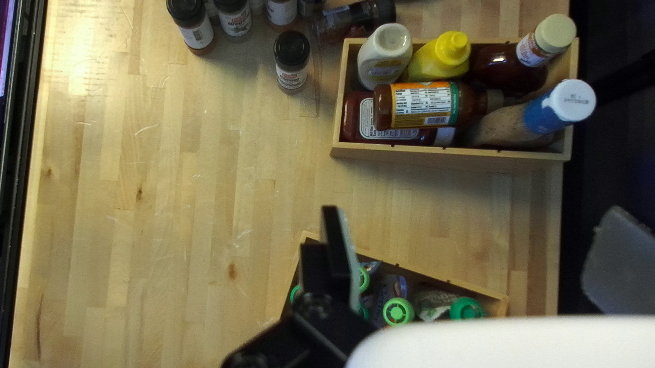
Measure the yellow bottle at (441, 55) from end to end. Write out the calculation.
Physical size ≈ 6.7 cm
Endpoints: (411, 59), (470, 52)
Size in pixels = √((470 − 411)² + (59 − 52)²) = 59 px
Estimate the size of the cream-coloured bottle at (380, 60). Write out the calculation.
Physical size ≈ 9.0 cm
Endpoints: (363, 85), (405, 27)
Size in pixels = √((405 − 363)² + (85 − 27)²) = 72 px
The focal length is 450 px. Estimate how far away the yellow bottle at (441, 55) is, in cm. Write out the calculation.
Depth = focal length × physical size ÷ size in pixels = 450 × 6.7 ÷ 59 = 51.1 cm
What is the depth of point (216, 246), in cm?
63.8
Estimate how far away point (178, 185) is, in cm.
64.4
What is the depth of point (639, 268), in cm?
13.3
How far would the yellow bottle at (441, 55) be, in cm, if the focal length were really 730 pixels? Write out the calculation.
Depth = focal length × physical size ÷ size in pixels = 730 × 6.7 ÷ 59 = 82.9 cm
